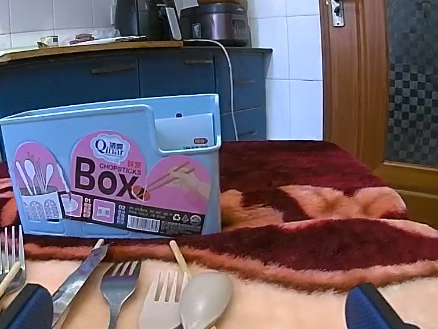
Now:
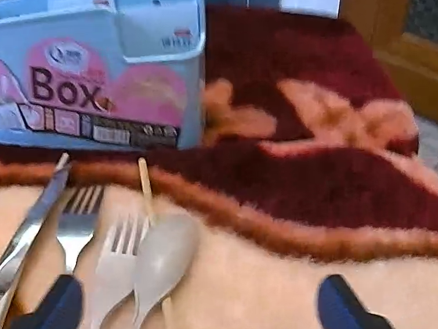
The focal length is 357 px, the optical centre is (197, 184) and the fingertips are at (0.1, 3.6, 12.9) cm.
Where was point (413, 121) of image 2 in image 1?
[400, 200]
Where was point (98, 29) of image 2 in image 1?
[138, 124]
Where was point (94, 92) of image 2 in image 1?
[131, 181]
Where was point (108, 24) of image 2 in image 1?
[147, 119]
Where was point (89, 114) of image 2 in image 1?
[125, 203]
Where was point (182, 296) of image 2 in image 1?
[226, 328]
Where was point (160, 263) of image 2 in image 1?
[202, 303]
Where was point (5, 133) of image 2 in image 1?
[41, 224]
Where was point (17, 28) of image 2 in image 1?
[67, 120]
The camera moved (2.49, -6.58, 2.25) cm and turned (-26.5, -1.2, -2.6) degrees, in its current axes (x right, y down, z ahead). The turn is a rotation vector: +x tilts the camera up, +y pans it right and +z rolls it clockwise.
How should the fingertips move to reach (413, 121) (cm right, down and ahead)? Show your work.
In image 1: (400, 200)
Lens distortion: too large to triangulate
Depth by eye ≈ 27.3 cm
Right of the camera ≈ 19.3 cm
Down from the camera ≈ -5.6 cm
Offset = (right, down, depth) - fingertips = (19.3, -5.6, 27.3) - (0.1, 3.6, 12.9) = (19.2, -9.2, 14.4) cm
Between the fingers? no
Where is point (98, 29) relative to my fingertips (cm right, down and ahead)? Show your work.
In image 1: (138, 124)
Lens distortion: too large to triangulate
Depth by eye ≈ 18.9 cm
Right of the camera ≈ -5.8 cm
Down from the camera ≈ -9.1 cm
Offset = (right, down, depth) - fingertips = (-5.8, -9.1, 18.9) - (0.1, 3.6, 12.9) = (-5.9, -12.7, 6.0) cm
Between the fingers? no
